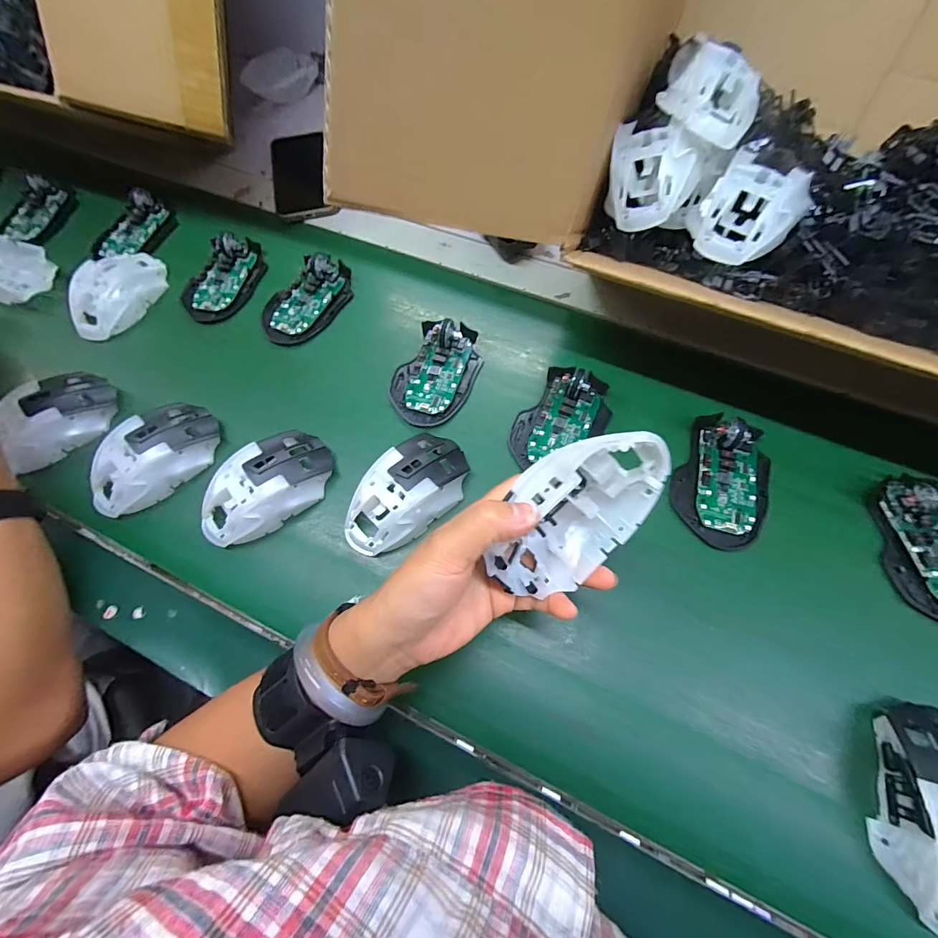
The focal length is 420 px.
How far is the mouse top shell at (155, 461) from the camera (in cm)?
35.9
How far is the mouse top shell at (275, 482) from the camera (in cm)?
34.7
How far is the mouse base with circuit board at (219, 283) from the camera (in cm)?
45.3
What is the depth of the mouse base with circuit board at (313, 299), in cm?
43.9
